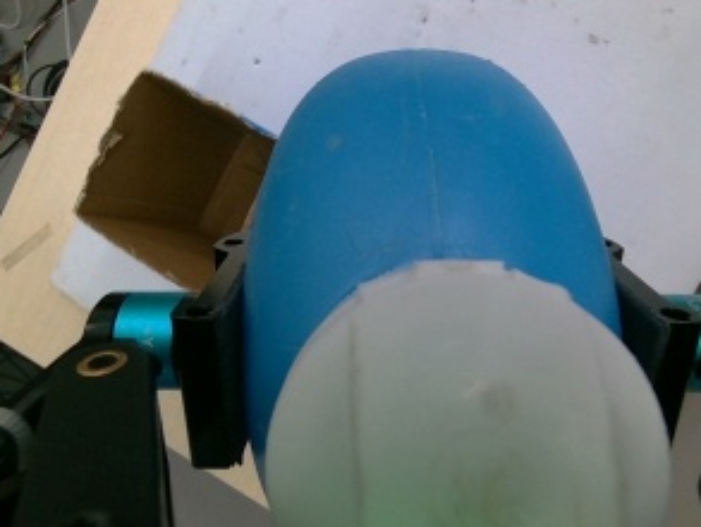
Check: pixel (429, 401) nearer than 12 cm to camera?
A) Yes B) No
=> A) Yes
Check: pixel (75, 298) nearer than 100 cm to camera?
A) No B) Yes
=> B) Yes
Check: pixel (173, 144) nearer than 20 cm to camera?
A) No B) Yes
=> A) No
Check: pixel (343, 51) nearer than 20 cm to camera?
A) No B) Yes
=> A) No
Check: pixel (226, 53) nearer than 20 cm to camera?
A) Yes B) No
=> B) No
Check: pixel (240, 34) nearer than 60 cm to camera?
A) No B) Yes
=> B) Yes
